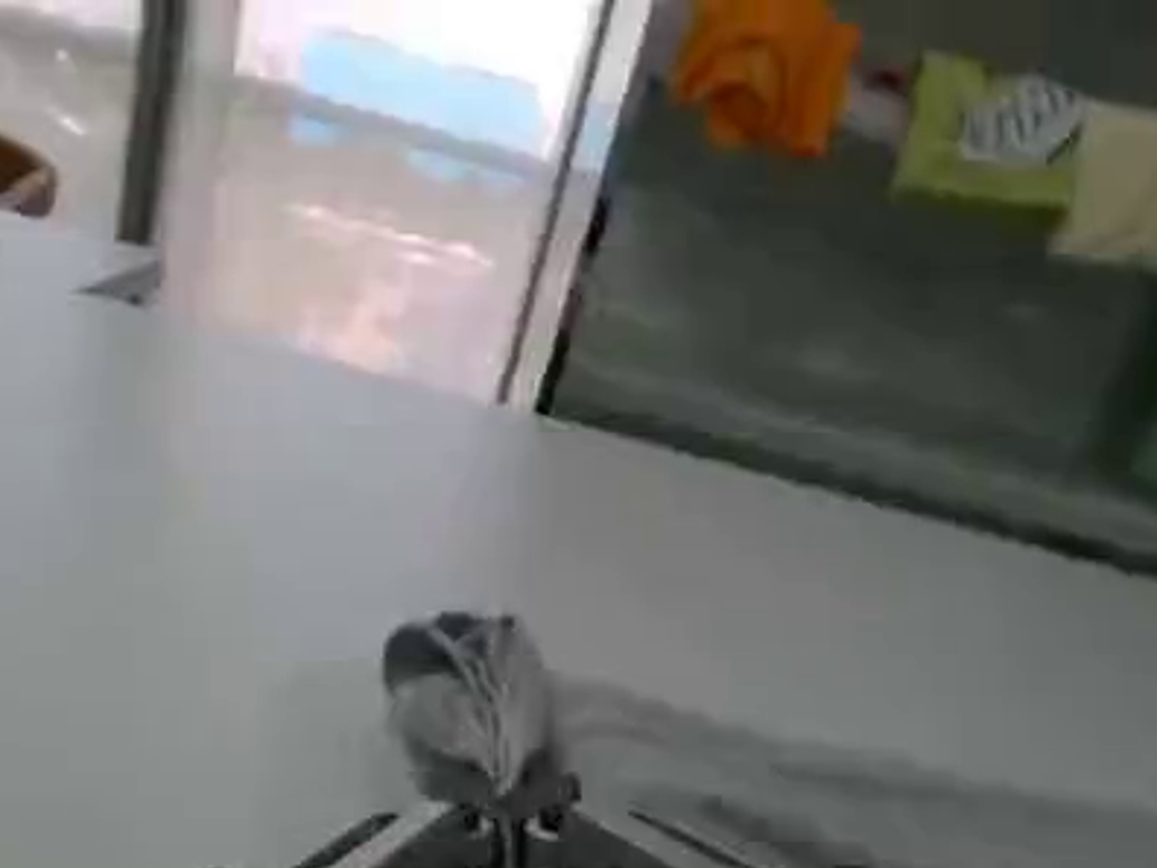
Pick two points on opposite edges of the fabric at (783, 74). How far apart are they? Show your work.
Actual size ≈ 17.9 cm
Endpoints: (678, 63), (846, 82)
Size in the image = √((846 - 678)² + (82 - 63)²) = 169 px
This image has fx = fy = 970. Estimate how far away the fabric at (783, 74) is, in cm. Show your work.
Depth = focal length · actual size / size in the image = 970 · 17.9 / 169 = 102.7 cm
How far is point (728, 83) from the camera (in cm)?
101.1
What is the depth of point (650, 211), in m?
1.43
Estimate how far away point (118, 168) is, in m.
1.67
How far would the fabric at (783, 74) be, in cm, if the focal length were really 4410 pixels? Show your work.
Depth = focal length · actual size / size in the image = 4410 · 17.9 / 169 = 467.1 cm
